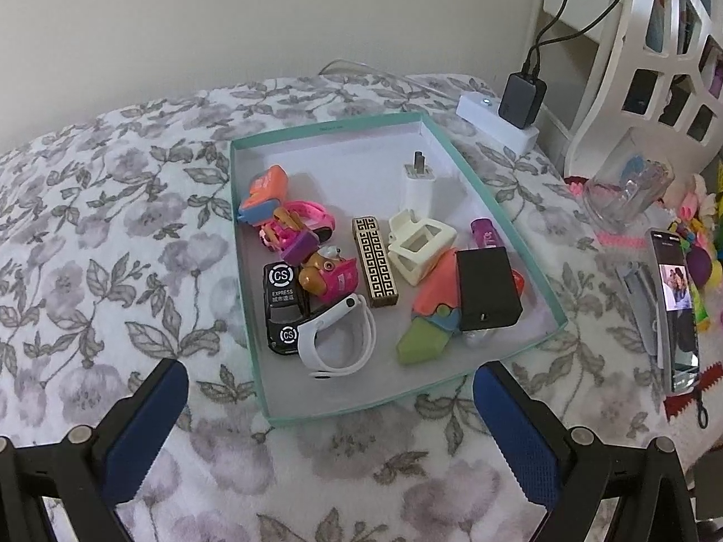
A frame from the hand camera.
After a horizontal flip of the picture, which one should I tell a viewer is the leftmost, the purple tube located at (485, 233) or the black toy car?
the purple tube
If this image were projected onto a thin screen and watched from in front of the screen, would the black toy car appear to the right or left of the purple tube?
left
